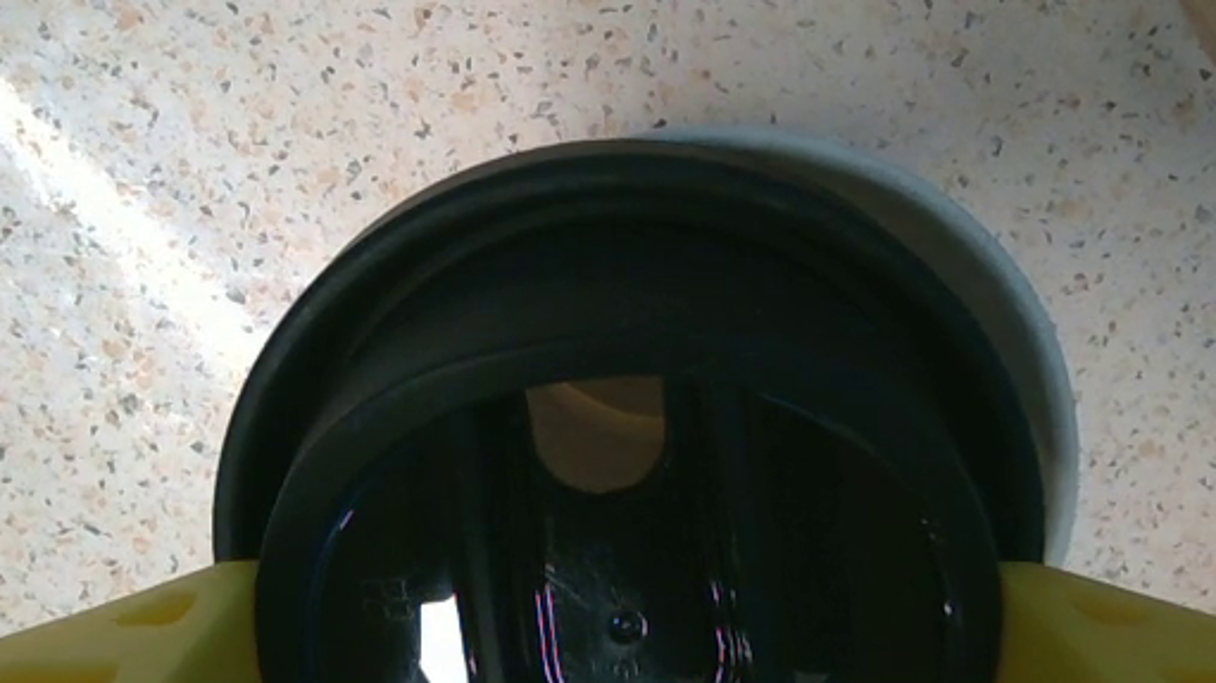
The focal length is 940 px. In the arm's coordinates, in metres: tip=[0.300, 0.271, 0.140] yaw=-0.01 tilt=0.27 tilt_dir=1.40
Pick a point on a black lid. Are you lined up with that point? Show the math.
Black lid: pixel (624, 496)
Spot straight below the gripper: (628, 612)
Gap right in the picture ≈ -0.001 m
Gap up in the picture ≈ 0.015 m
Picture right, in the arm's axes = (cos(yaw), sin(yaw)) = (cos(-0.01), sin(-0.01)) = (1.000, -0.010)
Picture up, in the arm's axes = (-sin(yaw), cos(yaw)) = (0.010, 1.000)
Move = gap right × picture right + gap up × picture up = -0.001 × (1.000, -0.010) + 0.015 × (0.010, 1.000) = (-0.001, 0.015) m
Target = tip + move = (0.300, 0.271) + (-0.001, 0.015) = (0.299, 0.286) m
Length of the move = √((-0.001)² + 0.015²) = 0.015 m
Lined up (within 0.02 m)? 0.015 < 0.02, so yes
